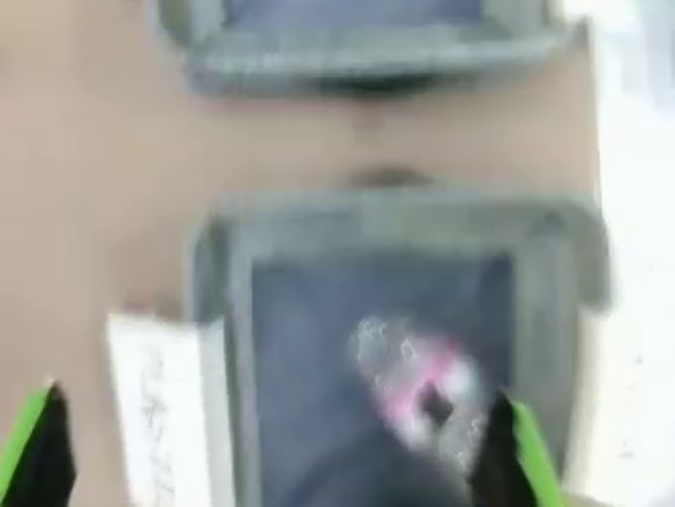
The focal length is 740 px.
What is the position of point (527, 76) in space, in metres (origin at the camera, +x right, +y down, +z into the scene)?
(0.124, -0.111, 0.454)

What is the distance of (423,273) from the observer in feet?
1.492

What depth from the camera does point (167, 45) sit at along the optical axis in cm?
34.9

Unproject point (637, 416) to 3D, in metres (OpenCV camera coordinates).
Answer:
(0.174, 0.092, 0.394)

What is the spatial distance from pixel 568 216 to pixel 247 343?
0.206 m

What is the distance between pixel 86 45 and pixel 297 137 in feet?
0.500

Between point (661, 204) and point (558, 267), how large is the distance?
8.60 inches

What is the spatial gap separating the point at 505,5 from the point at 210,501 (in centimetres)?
32.9

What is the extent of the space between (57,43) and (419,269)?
27.7 cm

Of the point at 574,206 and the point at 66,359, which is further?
the point at 66,359

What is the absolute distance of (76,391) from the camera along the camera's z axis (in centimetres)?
46.6

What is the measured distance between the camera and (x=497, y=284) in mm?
455

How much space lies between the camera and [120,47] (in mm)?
450

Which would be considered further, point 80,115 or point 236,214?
point 80,115

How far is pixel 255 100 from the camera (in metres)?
0.453

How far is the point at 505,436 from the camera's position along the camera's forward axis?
13.1 centimetres

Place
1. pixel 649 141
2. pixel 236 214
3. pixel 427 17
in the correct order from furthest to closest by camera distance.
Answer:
pixel 649 141 > pixel 427 17 > pixel 236 214

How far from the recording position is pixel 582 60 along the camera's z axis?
454mm

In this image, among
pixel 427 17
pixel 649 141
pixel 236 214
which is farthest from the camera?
pixel 649 141

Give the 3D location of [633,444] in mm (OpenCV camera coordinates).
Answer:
(174, 109, 396)

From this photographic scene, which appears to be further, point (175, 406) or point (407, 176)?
point (407, 176)

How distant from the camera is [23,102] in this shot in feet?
1.482

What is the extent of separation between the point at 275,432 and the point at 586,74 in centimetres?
30.5
